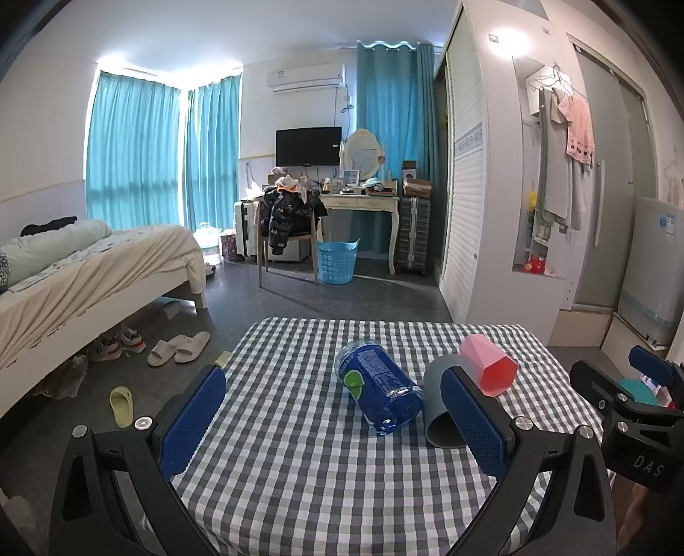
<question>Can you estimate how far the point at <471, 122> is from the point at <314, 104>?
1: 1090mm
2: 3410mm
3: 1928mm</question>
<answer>3</answer>
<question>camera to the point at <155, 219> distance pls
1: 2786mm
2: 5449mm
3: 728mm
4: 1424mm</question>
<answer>1</answer>
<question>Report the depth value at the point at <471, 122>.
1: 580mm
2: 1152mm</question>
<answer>2</answer>
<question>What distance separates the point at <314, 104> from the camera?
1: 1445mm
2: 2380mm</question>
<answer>2</answer>
